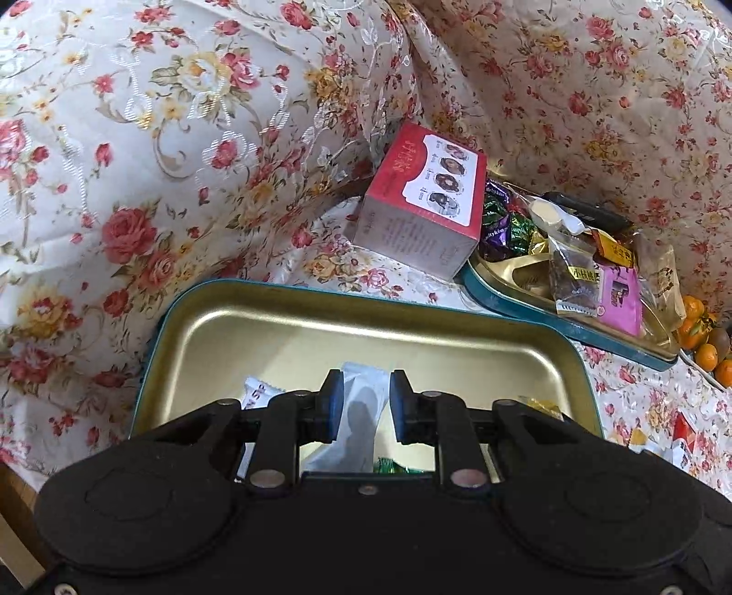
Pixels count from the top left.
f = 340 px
(1) Is the red box near (x=420, y=218) narrow enough for a parallel gripper with a 4 centimetres stroke?
Solution: no
(2) If a person carried the floral cloth near (x=176, y=143) to the gold tray near (x=224, y=331), would they be moving it farther from the camera or closer to the camera?
Solution: farther
(3) quick one: does the floral cloth near (x=176, y=143) move right or left to get to the red box near (x=420, y=218)?
Solution: right
